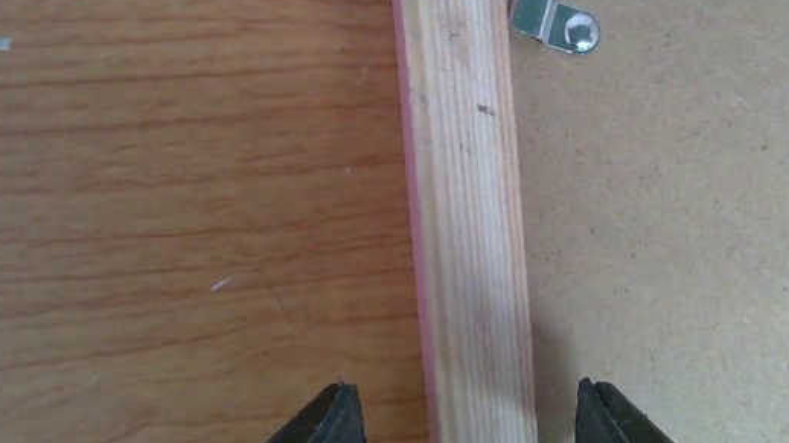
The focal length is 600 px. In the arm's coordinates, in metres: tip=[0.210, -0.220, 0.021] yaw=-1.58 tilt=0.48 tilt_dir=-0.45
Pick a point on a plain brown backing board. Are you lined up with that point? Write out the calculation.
Plain brown backing board: pixel (737, 169)
Where the gripper would land: (469, 420)
Offset right in the image ~ 0.054 m
Offset up in the image ~ 0.040 m
Image right, in the arm's axes = (cos(yaw), sin(yaw)) = (cos(-1.58), sin(-1.58)) = (-0.009, -1.000)
Image up, in the arm's axes = (-sin(yaw), cos(yaw)) = (1.000, -0.009)
Move = offset right * image right + offset up * image up = 0.054 * (-0.009, -1.000) + 0.040 * (1.000, -0.009) = (0.040, -0.054) m
New position = tip + move = (0.210, -0.220) + (0.040, -0.054) = (0.250, -0.274) m
Distance to move = sqrt(0.040**2 + (-0.054)**2) = 0.067 m
Lined up (within 0.02 m)? 0.067 >= 0.02, so no
